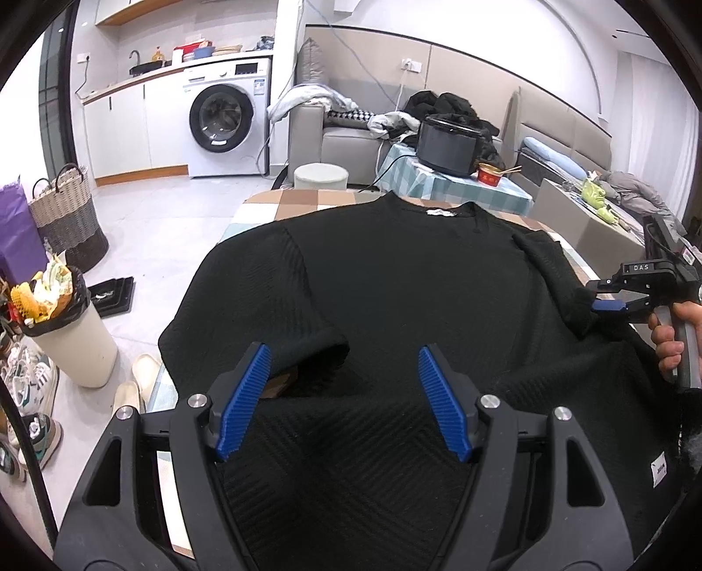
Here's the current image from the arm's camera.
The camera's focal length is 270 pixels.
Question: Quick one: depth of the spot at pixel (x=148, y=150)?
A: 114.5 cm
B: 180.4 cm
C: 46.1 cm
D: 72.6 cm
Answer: B

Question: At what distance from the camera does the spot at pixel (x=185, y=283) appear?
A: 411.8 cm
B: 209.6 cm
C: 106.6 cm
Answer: C

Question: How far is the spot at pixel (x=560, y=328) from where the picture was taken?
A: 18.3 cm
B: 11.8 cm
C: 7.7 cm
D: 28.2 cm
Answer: D

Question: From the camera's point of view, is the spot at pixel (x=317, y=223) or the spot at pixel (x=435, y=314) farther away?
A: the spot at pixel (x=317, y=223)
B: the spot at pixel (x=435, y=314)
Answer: A

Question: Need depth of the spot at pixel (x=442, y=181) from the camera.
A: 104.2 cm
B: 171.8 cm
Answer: A

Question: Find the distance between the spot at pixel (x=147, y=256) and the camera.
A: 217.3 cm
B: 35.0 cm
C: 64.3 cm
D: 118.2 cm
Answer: D

